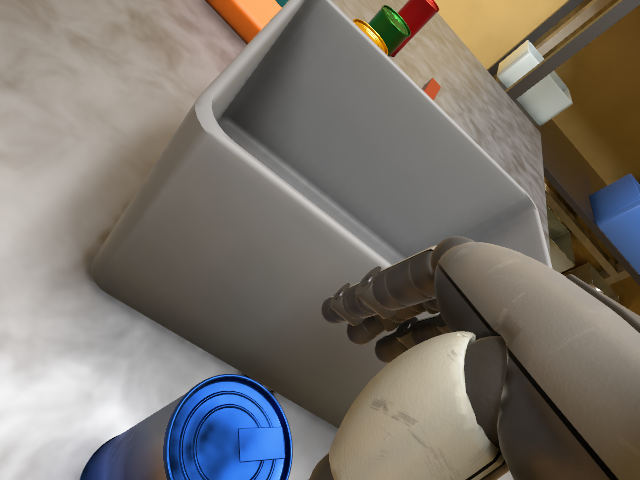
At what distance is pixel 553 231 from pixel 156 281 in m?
3.278

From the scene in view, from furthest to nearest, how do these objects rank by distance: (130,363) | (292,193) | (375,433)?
(130,363)
(292,193)
(375,433)

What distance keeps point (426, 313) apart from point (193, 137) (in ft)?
0.530

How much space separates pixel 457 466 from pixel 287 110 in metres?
0.439

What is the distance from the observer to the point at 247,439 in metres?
0.197

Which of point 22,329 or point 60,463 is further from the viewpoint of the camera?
point 22,329

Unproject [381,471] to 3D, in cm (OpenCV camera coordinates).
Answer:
(1.1, 4.0, 7.5)

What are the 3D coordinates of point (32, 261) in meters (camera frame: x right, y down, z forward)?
(-0.196, 0.015, 0.300)

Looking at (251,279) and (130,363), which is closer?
(251,279)

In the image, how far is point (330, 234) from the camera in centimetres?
23.2

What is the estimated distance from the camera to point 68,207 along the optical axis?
1.098 ft

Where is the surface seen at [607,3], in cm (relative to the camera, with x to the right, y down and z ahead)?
(151.3, -124.5, 231.0)

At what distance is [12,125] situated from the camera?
1.112ft

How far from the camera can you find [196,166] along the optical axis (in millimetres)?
220

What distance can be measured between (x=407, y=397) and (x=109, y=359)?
281 millimetres

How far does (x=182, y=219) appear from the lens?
9.76 inches

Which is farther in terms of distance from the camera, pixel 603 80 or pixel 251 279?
pixel 603 80

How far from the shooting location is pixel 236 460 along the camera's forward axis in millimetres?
192

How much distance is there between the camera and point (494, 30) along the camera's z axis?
2.661 meters

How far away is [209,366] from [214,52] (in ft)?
1.323

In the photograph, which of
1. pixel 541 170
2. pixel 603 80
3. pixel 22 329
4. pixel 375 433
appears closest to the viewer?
pixel 375 433

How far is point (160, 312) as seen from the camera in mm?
318

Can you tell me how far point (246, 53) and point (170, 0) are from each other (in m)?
0.381
